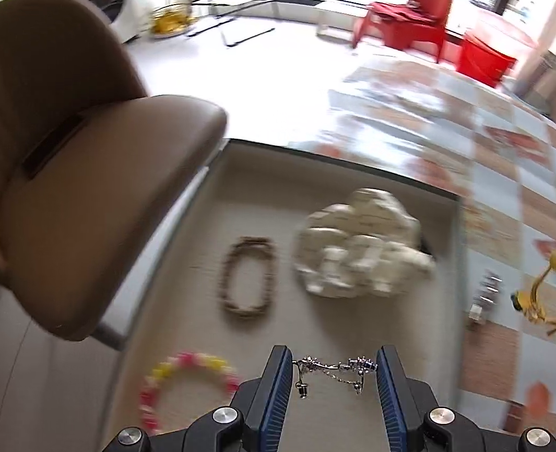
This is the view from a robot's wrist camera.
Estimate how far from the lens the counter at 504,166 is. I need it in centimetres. 31.7 cm
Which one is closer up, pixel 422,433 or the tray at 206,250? pixel 422,433
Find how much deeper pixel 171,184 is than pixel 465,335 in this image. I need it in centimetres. 27.5 cm
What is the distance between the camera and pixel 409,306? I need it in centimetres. 22.0 cm
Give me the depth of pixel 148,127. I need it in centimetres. 54.3 cm
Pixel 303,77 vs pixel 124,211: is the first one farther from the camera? yes
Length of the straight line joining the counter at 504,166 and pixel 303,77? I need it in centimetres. 130.5 cm
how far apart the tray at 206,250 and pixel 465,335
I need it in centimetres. 21.5 cm
